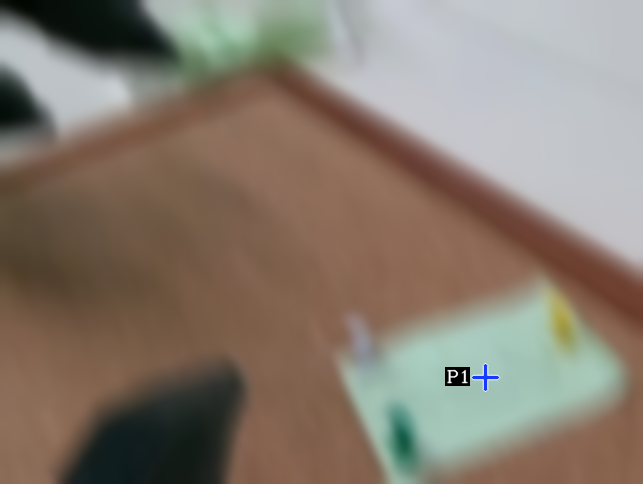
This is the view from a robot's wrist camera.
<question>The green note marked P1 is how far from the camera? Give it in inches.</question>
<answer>8.3 in.</answer>
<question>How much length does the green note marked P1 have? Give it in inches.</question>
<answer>3.0 in.</answer>
